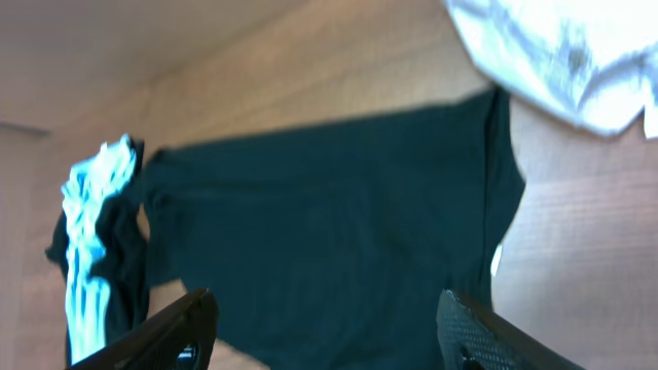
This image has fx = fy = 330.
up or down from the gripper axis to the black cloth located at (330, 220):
down
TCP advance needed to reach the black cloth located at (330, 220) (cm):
32.6
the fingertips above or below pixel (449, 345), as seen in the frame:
above
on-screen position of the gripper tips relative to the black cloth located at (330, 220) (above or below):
below
